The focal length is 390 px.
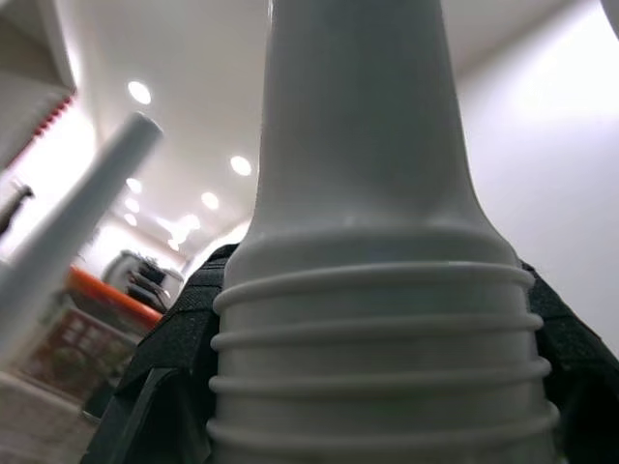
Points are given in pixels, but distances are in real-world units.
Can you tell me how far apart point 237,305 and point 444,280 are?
3.1 cm

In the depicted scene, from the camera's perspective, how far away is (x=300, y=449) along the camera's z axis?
55mm

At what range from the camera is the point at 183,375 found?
0.06m

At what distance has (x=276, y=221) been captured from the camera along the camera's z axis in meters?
0.06

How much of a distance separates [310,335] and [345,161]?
0.087 feet

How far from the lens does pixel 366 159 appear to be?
0.06 metres

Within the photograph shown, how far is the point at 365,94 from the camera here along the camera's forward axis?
0.06 metres

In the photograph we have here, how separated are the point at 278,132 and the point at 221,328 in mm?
34

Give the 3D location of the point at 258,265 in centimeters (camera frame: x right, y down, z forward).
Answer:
(-0.8, 0.6, 6.1)

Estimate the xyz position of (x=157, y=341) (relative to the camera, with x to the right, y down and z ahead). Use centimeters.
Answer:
(-2.5, 1.9, 6.6)

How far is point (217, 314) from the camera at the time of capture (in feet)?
0.22

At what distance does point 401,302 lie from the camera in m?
0.06

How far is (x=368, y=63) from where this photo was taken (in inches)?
2.47

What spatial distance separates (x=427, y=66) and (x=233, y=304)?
4.9cm

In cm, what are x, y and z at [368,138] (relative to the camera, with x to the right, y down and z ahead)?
(0.9, -1.4, 6.1)

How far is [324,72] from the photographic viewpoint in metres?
0.06

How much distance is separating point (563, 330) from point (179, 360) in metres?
0.06
